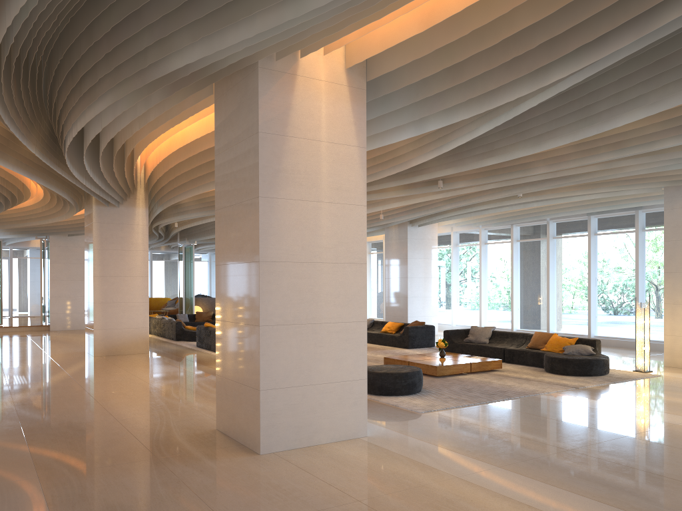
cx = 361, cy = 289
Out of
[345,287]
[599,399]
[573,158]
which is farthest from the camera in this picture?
[573,158]

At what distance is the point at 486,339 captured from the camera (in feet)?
43.9

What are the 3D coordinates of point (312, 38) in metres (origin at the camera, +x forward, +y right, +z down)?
(5.35, -0.45, -2.27)

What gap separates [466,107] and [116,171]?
299 inches

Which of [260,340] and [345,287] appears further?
[345,287]

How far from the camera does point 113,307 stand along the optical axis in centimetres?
1398

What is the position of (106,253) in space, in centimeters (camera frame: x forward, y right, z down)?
(1388, -600, -84)

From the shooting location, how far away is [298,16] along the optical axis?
4.38 meters

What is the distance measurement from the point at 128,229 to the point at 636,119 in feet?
37.6

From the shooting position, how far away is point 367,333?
54.1 feet

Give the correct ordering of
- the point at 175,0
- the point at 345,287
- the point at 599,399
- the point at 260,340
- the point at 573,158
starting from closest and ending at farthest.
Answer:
1. the point at 175,0
2. the point at 260,340
3. the point at 345,287
4. the point at 599,399
5. the point at 573,158

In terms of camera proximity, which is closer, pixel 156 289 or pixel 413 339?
pixel 413 339

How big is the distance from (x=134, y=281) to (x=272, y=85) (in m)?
9.80

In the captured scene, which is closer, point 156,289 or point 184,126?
point 184,126

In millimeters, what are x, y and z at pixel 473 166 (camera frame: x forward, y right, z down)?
(9459, 1800, -1970)

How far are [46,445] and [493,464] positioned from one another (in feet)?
14.8

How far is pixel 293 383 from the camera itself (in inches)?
233

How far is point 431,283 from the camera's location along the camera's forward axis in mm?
19315

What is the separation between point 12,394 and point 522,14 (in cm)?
868

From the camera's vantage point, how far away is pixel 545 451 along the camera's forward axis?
229 inches

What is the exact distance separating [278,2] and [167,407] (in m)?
5.61

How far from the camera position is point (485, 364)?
10896 millimetres

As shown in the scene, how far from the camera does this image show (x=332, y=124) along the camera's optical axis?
614 cm
